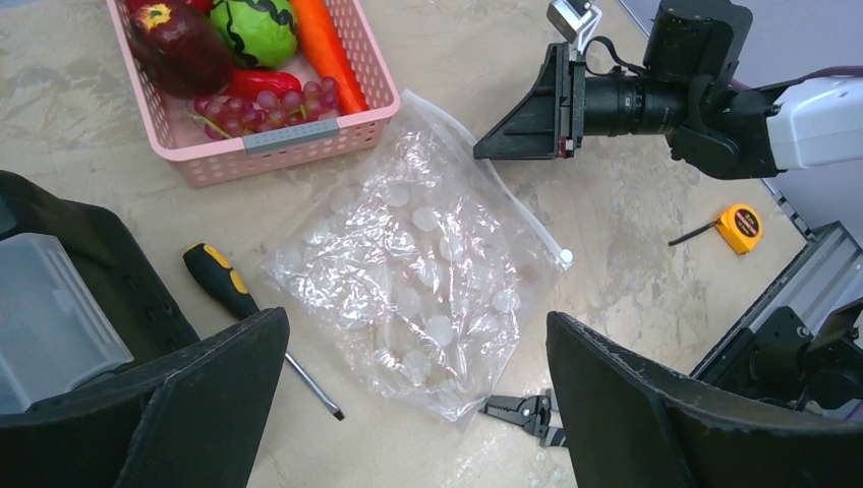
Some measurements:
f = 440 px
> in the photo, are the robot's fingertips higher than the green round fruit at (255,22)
no
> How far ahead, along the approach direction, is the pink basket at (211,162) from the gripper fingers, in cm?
around 22.3 cm
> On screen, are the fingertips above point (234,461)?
yes
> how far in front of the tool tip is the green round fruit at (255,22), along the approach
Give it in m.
around 0.339 m
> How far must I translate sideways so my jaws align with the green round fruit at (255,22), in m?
0.160 m left
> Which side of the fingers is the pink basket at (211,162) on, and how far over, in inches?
7.4 in left
